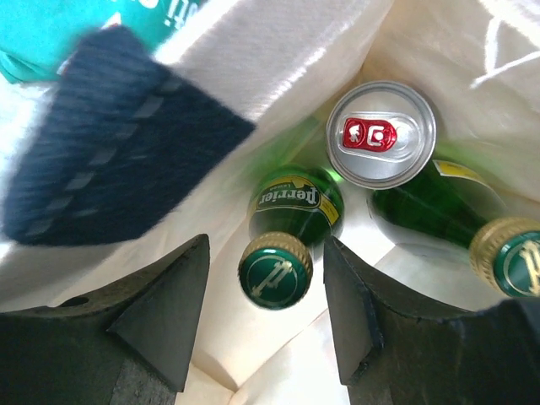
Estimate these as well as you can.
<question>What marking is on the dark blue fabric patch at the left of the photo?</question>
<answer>Faint lighter lettering</answer>
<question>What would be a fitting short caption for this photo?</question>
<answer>Gripper reaching for a bottle in a bag</answer>
<question>Distance, the green cap at (275, 272) to the green Perrier bottle at (291, 210)?</question>
<answer>5.1 cm</answer>
<question>In the actual world, point (418, 26) is how far from point (17, 72)?</question>
<answer>34.0 cm</answer>
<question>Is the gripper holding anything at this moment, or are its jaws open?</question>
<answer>The gripper isn't holding anything; its jaws are open on either side of a bottle's cap.</answer>
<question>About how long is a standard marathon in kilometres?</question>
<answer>A standard marathon is about 42.2 kilometres long.</answer>
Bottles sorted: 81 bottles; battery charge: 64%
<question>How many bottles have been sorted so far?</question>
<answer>81 bottles have been sorted so far.</answer>
<question>If I'm looking through this camera, how far away is the green Perrier bottle at (291, 210)?</question>
<answer>16.6 cm</answer>
